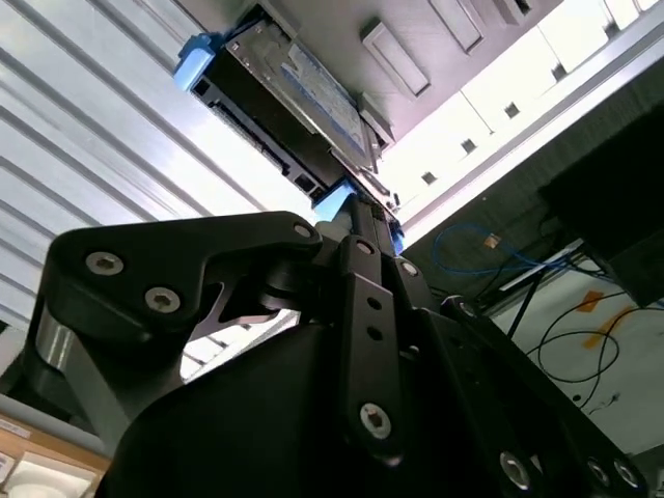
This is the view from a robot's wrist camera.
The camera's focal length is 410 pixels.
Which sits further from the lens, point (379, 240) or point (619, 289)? point (619, 289)
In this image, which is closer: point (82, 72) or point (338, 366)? point (338, 366)
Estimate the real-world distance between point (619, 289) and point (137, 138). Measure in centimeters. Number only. 146.7
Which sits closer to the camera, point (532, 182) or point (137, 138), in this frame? point (137, 138)
